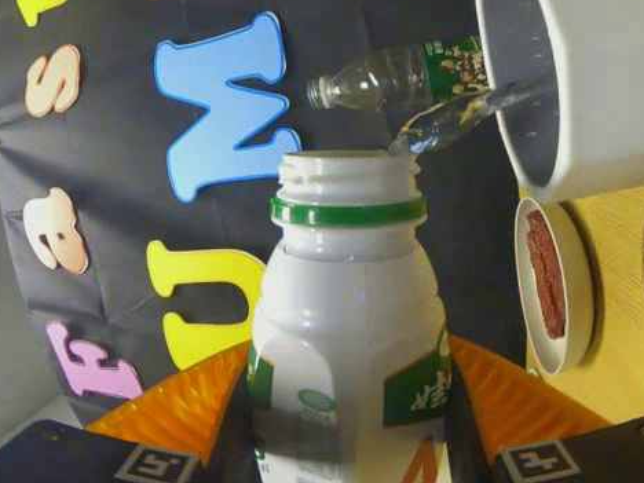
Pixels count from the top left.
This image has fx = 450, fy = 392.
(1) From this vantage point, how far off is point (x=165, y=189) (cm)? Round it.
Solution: 92 centimetres
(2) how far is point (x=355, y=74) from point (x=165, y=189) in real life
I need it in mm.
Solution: 682 millimetres
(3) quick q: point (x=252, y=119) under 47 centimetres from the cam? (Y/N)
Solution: N
